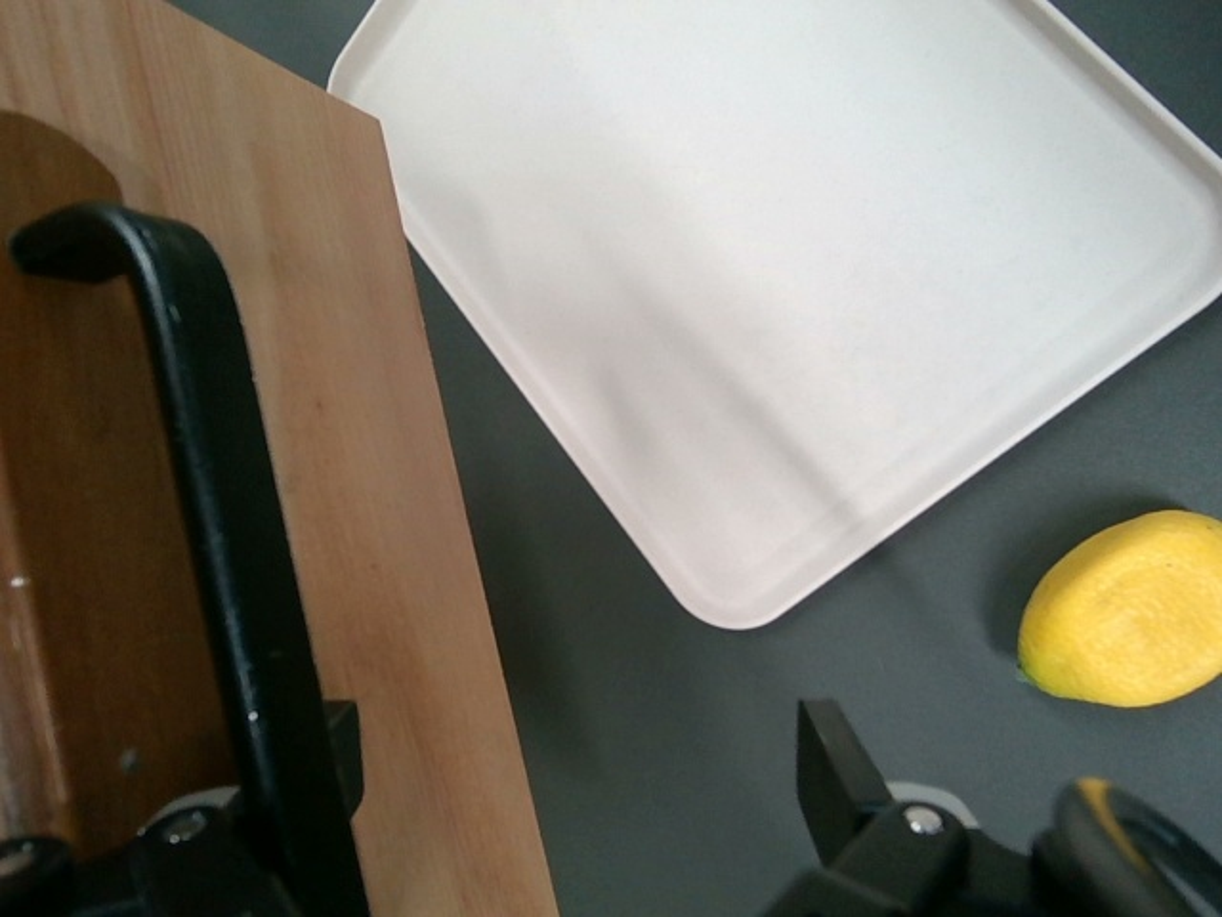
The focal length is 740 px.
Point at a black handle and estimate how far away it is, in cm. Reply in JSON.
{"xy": [294, 822], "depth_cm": 11.0}
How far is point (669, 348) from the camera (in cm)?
35.6
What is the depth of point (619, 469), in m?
0.371
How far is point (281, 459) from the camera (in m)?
0.163
